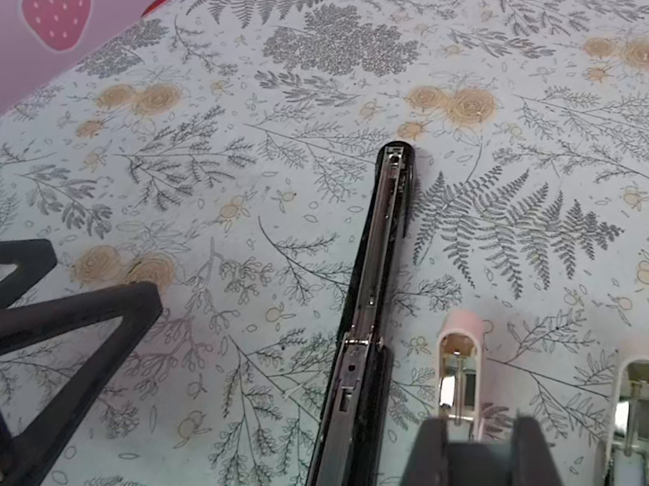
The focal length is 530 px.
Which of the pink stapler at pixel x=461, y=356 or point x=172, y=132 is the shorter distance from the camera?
The pink stapler at pixel x=461, y=356, I think.

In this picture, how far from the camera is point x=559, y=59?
Depth: 43.2 centimetres.

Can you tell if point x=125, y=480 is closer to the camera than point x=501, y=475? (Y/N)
N

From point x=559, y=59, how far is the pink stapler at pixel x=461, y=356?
30.7 centimetres

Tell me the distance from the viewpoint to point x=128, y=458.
It's roughly 34.6 centimetres from the lens.

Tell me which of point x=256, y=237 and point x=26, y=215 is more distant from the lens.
point x=26, y=215

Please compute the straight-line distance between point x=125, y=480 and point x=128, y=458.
About 1.1 centimetres apart.

